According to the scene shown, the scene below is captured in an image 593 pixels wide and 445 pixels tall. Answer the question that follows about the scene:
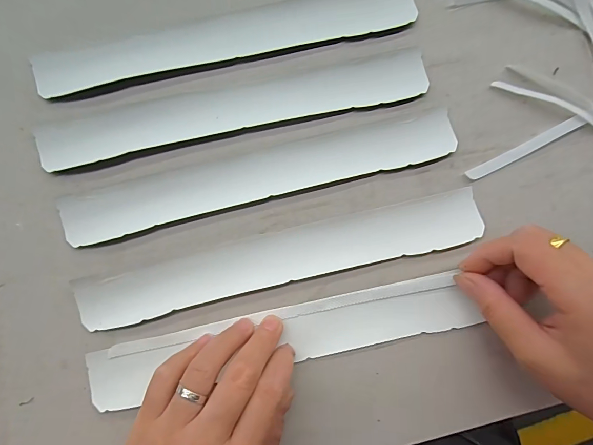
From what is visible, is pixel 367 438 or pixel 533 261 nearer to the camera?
pixel 533 261

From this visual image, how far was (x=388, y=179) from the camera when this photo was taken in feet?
0.775

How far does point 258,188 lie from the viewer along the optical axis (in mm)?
222

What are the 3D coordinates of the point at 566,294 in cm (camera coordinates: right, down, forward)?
(13.0, 3.5, 17.5)

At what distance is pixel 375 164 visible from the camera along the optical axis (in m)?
0.232

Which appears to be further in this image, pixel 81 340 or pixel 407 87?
pixel 407 87

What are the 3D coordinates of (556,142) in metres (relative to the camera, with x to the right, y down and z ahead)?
(0.176, -0.055, 0.247)

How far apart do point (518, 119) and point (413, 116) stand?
0.245 ft

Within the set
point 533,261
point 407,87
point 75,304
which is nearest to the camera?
point 533,261

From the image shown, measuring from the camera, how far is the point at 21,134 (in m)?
0.210

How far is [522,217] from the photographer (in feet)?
0.785

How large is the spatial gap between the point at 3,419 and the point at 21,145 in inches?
6.57

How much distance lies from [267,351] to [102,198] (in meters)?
0.140

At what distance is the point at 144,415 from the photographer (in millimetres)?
176

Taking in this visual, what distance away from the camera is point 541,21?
258 millimetres

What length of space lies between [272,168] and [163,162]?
0.071 m

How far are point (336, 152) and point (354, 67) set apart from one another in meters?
0.060

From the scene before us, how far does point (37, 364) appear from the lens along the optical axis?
20.0 centimetres

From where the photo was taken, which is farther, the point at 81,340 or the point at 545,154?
the point at 545,154

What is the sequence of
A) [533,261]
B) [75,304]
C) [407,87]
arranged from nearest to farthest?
[533,261], [75,304], [407,87]

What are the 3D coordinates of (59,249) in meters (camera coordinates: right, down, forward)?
(-0.149, 0.017, 0.208)

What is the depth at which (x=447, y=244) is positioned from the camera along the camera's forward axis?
0.759 ft

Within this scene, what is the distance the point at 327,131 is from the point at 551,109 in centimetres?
15.8
